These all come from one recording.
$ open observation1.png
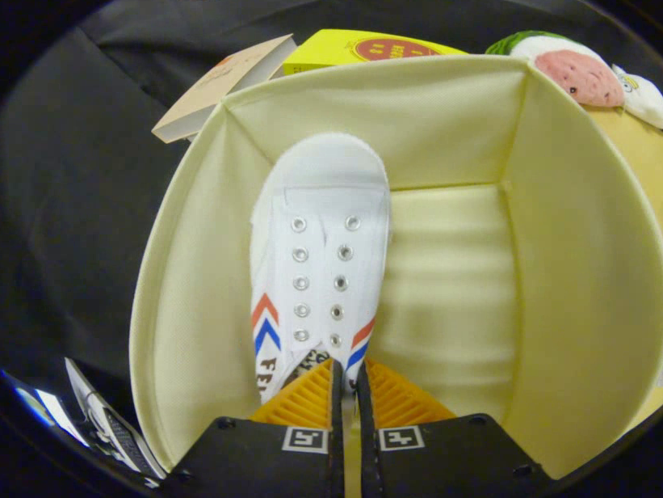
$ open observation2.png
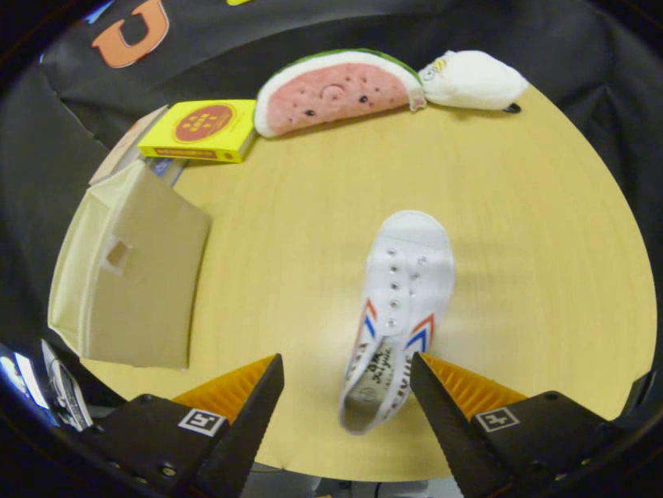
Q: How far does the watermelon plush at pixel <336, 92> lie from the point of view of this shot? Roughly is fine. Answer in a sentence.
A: The distance between the lens and the watermelon plush at pixel <336, 92> is 339 millimeters.
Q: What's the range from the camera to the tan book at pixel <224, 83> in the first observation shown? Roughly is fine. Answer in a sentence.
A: The tan book at pixel <224, 83> in the first observation shown is at a depth of 240 millimeters.
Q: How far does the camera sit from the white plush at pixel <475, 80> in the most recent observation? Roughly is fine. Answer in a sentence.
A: Measured from the camera, the white plush at pixel <475, 80> in the most recent observation is 262 millimeters away.
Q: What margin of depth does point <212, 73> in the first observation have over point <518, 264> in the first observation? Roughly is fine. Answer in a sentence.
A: The front-to-back separation from point <518, 264> in the first observation back to point <212, 73> in the first observation is 116 millimeters.
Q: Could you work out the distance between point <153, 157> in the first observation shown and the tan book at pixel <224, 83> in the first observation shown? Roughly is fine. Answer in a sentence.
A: The 3D distance between point <153, 157> in the first observation shown and the tan book at pixel <224, 83> in the first observation shown comes to 515 millimeters.
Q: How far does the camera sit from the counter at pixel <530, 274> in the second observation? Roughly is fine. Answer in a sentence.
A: Measured from the camera, the counter at pixel <530, 274> in the second observation is 212 millimeters away.
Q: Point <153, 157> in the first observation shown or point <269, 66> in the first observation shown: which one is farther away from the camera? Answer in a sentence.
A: Between point <153, 157> in the first observation shown and point <269, 66> in the first observation shown, the one lying at greater depth is point <153, 157> in the first observation shown.
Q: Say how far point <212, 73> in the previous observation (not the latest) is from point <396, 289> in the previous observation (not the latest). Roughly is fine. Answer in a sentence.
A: Point <396, 289> in the previous observation (not the latest) lies at a distance from point <212, 73> in the previous observation (not the latest) of about 460 millimeters.
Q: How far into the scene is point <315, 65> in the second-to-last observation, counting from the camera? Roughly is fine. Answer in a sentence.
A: The scene depth at point <315, 65> in the second-to-last observation is 222 millimeters.
